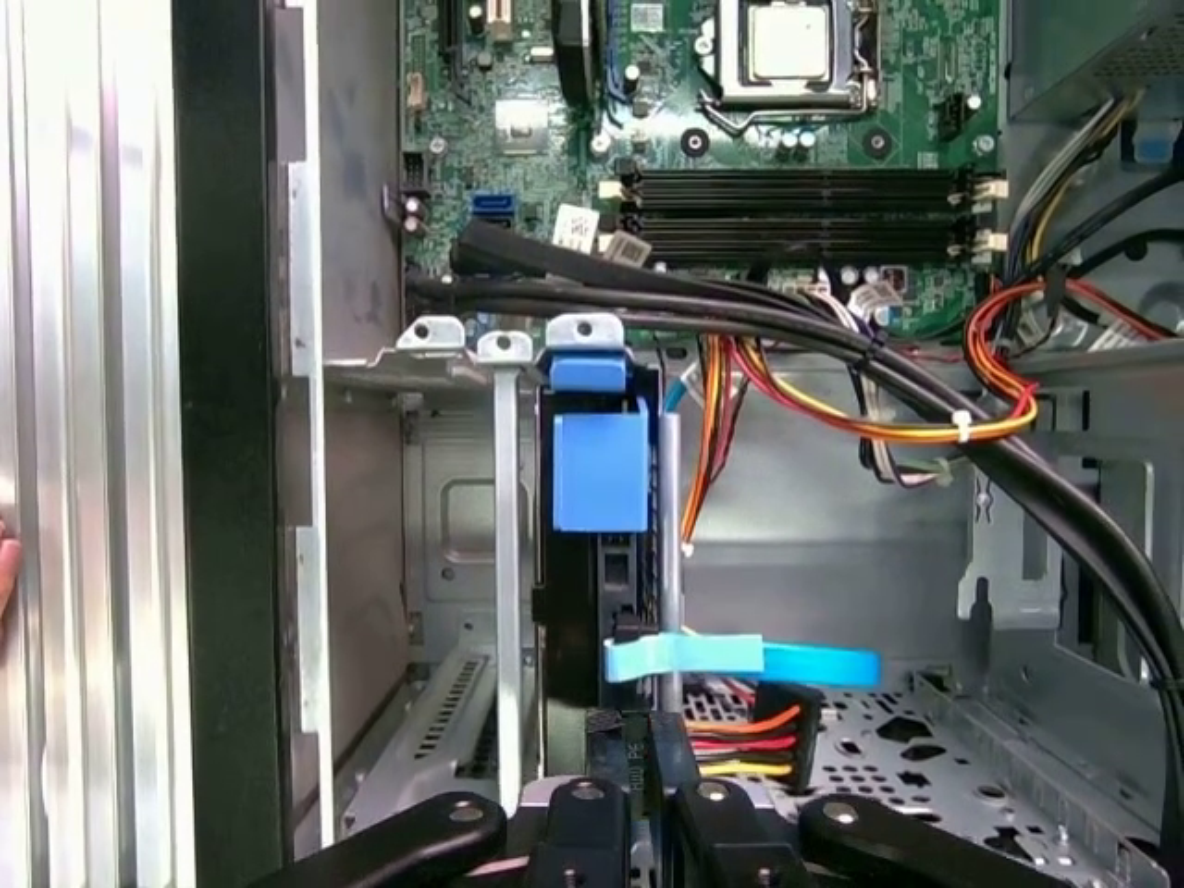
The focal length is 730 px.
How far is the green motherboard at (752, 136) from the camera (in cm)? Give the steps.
Real size ≈ 24.4 cm
Edge pixels: (404, 136), (994, 136)
Apparent size = 994 - 404 = 590 px
Depth = focal length · real size / apparent size = 730 · 24.4 / 590 = 30.2 cm
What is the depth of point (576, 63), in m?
0.248
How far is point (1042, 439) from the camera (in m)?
0.271
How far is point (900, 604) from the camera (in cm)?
32.3
